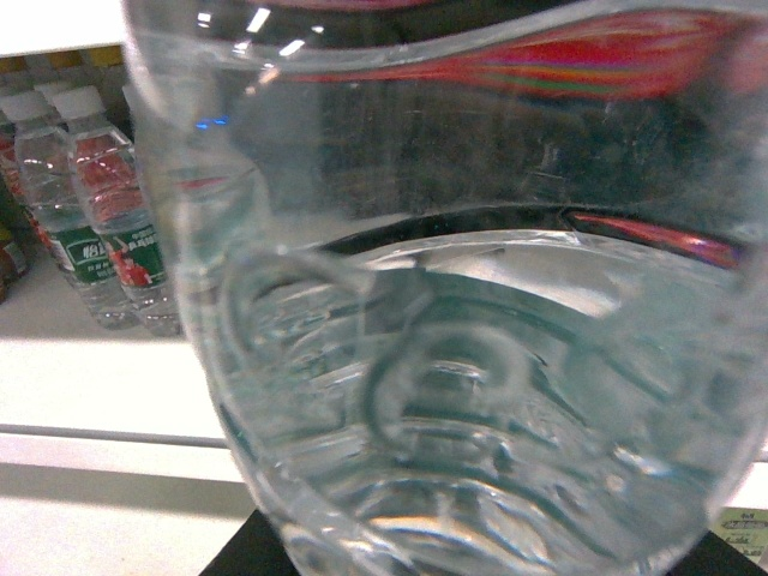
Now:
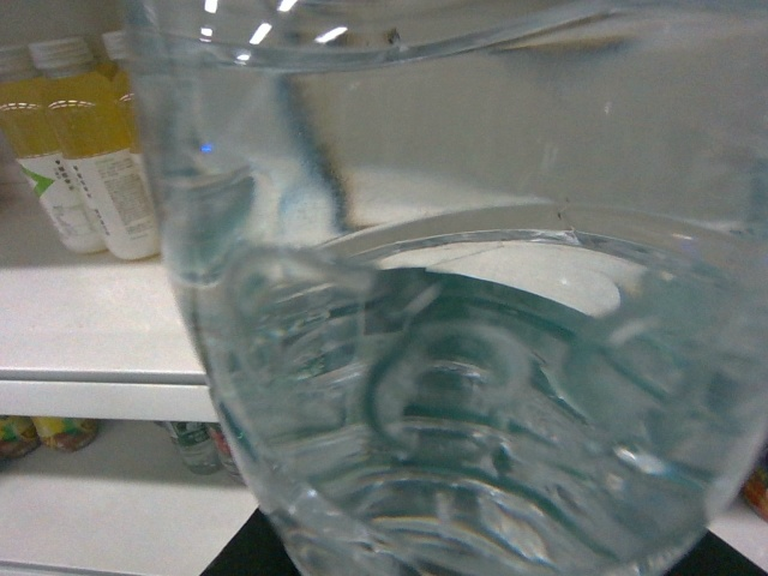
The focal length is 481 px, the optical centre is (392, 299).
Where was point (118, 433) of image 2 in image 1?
[26, 298]
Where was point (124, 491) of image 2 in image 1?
[17, 347]
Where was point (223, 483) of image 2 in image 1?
[138, 336]
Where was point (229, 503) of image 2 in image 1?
[141, 354]
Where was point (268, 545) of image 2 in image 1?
on the gripper
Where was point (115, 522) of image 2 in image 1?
out of view
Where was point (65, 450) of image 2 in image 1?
out of view
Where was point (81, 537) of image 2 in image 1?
out of view
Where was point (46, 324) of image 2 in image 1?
out of view
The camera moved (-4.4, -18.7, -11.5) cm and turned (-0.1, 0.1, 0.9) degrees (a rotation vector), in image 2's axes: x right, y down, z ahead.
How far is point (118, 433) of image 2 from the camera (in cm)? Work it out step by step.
Match in image 1: (26, 298)
Lens distortion: small
Without the rotation = (26, 298) rotated by (0.1, -0.1, -0.9) degrees = (25, 303)
Disparity in y = 303 - 433 = -130 px
Pixels from centre = 303 - 299 = 4 px
Depth = (focal length × move down - pixels from centre × move ahead) / disparity = (481 × (-18.7) - 4 × (-11.5)) / (-130) = (-8994.7 - (-46)) / (-130) = -8948.7 / (-130) = 68.8 cm
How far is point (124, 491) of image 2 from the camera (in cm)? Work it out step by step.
Match in image 1: (17, 347)
Lens distortion: small
Without the rotation = (17, 347) rotated by (0.1, -0.1, -0.9) degrees = (17, 352)
Disparity in y = 352 - 491 = -139 px
Pixels from centre = 352 - 299 = 53 px
Depth = (focal length × move down - pixels from centre × move ahead) / disparity = (481 × (-18.7) - 53 × (-11.5)) / (-139) = (-8994.7 - (-609.5)) / (-139) = -8385.2 / (-139) = 60.3 cm
